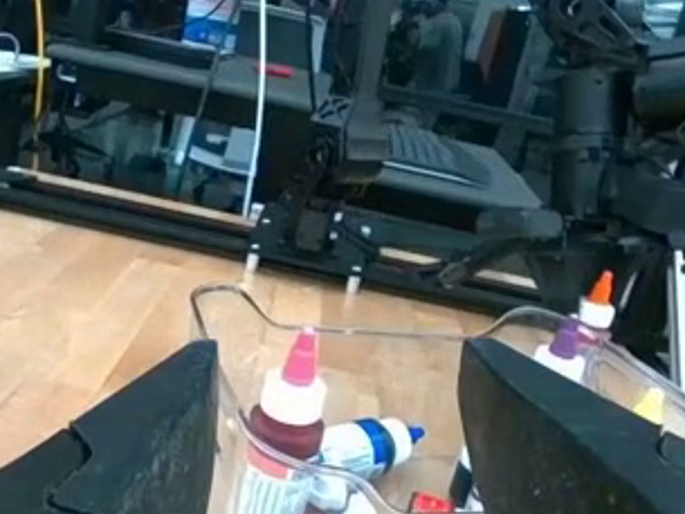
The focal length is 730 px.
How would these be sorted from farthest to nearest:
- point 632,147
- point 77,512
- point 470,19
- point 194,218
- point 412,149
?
1. point 470,19
2. point 412,149
3. point 194,218
4. point 632,147
5. point 77,512

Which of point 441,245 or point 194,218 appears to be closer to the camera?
point 194,218

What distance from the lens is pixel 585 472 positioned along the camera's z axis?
7.4 cm

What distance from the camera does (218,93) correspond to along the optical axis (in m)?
1.05

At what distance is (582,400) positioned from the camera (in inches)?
3.39

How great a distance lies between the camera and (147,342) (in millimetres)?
536

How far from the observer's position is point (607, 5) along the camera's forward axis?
538 millimetres

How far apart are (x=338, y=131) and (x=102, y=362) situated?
332mm

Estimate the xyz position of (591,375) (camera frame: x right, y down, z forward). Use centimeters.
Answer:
(18.2, 8.8, 55.4)

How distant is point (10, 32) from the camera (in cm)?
244.7

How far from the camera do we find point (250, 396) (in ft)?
1.62

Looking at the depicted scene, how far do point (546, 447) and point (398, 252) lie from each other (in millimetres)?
808

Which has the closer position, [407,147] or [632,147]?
[632,147]

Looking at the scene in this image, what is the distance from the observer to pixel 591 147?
1.792 ft

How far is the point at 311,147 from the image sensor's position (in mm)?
719

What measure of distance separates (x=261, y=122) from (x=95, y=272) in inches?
18.04

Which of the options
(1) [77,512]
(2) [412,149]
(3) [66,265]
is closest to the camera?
(1) [77,512]

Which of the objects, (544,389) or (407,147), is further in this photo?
(407,147)

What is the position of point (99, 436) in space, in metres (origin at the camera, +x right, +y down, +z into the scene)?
(-0.024, 0.018, 0.071)

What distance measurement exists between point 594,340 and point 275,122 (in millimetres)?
616

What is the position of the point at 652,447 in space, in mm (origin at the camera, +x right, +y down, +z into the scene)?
(30, 19, 74)

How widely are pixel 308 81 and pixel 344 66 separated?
46.8 centimetres

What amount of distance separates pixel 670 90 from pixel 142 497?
0.53 m
